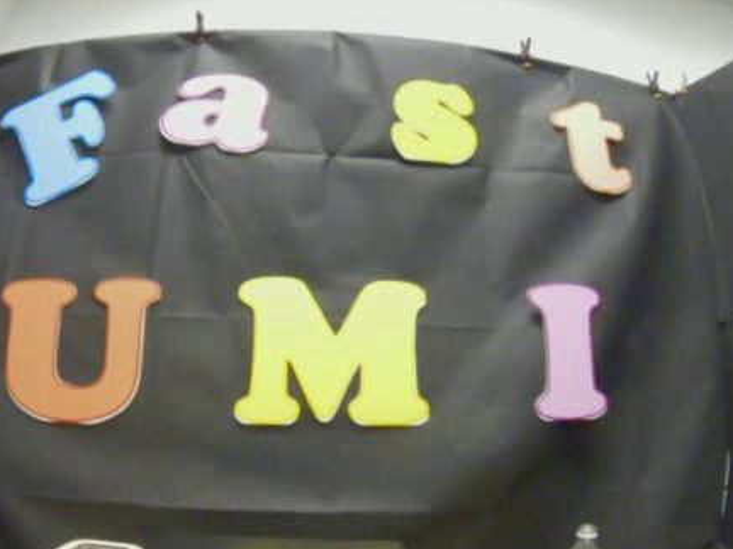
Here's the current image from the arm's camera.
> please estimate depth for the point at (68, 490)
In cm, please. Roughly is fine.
82 centimetres
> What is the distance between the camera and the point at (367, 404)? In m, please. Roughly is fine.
0.96 metres
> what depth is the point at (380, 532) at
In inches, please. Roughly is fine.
34 inches
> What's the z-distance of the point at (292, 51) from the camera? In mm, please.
1226 millimetres
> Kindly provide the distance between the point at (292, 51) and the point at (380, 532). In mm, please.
1205 millimetres
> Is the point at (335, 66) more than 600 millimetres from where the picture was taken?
yep
